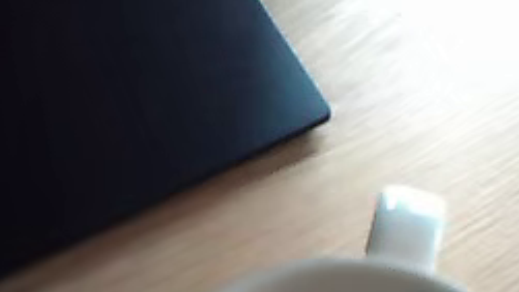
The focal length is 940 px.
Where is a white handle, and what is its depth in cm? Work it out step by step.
Position in the image: (406, 232)
Edge pixels: (373, 219), (441, 236)
Size in pixels = sqrt((441 - 373)**2 + (236 - 219)**2) = 70 px
True size ~ 1.4 cm
Depth = focal length * true size / size in pixels = 940 * 1.4 / 70 = 18.8 cm
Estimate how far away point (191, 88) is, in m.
0.27
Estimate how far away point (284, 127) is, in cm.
26.8
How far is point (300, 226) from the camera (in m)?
0.26
